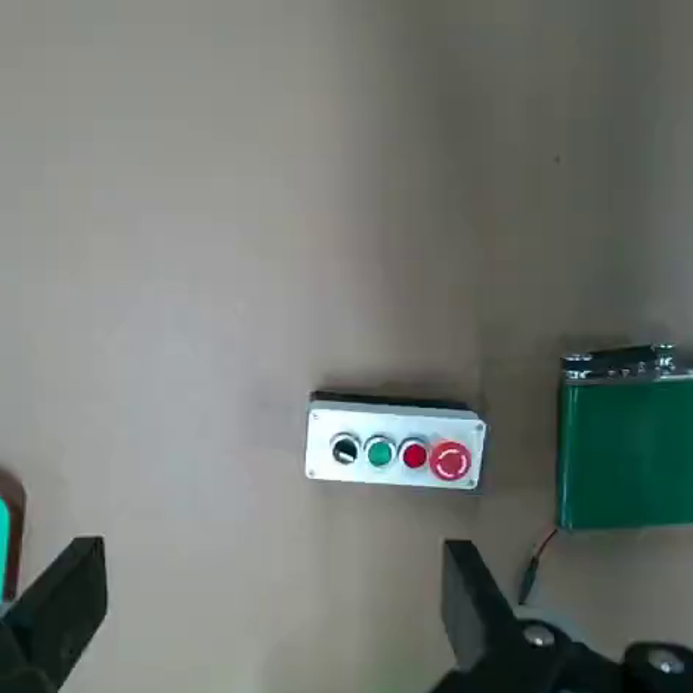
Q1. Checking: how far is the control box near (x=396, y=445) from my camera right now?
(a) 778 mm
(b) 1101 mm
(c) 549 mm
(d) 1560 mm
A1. c

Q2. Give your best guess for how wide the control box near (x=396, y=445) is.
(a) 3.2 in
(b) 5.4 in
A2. a

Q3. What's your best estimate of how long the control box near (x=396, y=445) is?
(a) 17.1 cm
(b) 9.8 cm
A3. a

